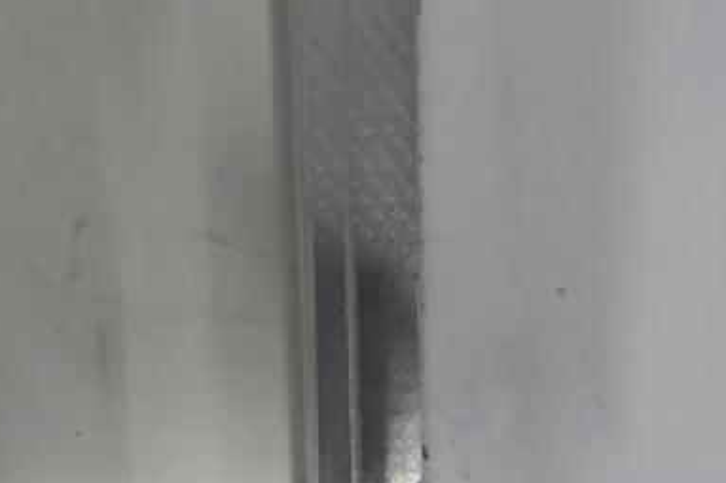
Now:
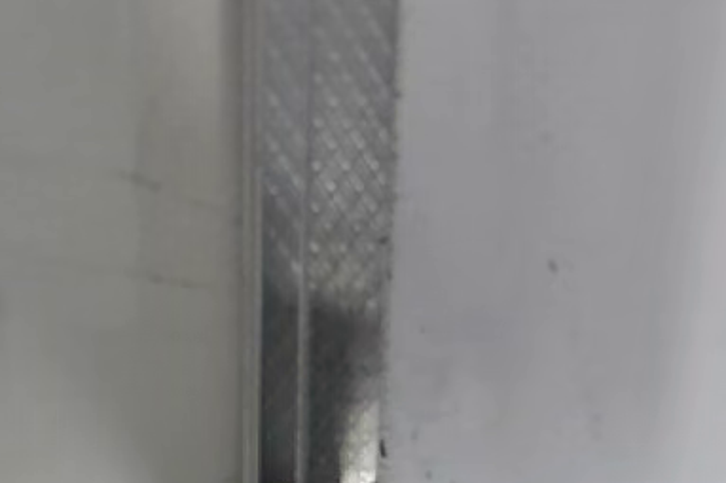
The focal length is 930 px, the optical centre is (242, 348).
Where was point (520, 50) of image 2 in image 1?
[518, 116]
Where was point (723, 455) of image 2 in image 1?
[725, 448]
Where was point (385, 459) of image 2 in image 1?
[428, 461]
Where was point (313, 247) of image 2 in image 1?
[357, 283]
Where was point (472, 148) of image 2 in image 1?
[484, 198]
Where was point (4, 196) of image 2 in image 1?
[105, 257]
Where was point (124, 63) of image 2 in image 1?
[196, 147]
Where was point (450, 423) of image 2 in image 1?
[481, 429]
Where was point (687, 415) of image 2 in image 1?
[689, 414]
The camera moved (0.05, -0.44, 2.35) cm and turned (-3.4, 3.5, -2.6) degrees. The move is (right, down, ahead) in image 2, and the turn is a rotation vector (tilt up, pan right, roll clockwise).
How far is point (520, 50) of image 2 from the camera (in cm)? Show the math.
In image 1: (518, 116)
Lens distortion: small
Without the rotation = (518, 116) rotated by (3.4, -3.5, 2.6) degrees = (473, 72)
Parallax in x = 473 - 520 = -47 px
Pixels from centre = 473 - 242 = 231 px
Depth = (focal length * move right - pixels from centre * move ahead) / parallax = (930 * 0.05 - 231 * 2.35) / (-47) = (46.5 - 542.85) / (-47) = -496.35 / (-47) = 10.6 cm
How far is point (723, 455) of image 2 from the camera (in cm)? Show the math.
In image 1: (725, 448)
Lens distortion: small
Without the rotation = (725, 448) rotated by (3.4, -3.5, 2.6) degrees = (649, 410)
Parallax in x = 649 - 723 = -74 px
Pixels from centre = 649 - 242 = 407 px
Depth = (focal length * move right - pixels from centre * move ahead) / parallax = (930 * 0.05 - 407 * 2.35) / (-74) = (46.5 - 956.45) / (-74) = -909.95 / (-74) = 12.3 cm
